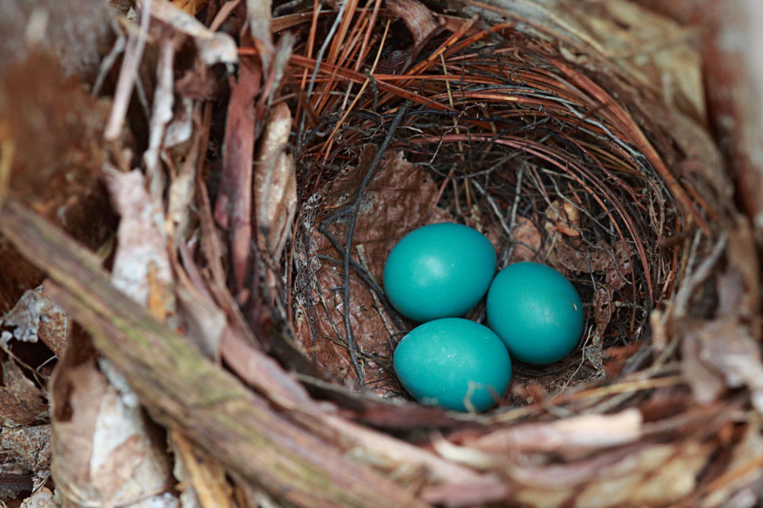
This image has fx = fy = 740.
The camera is separated from the turquoise eggshell located at <454, 365> by 176 mm.
The camera is separated from the spot at pixel <395, 168> by 201 mm.
The camera is separated from the spot at pixel <161, 186> by 139 mm.
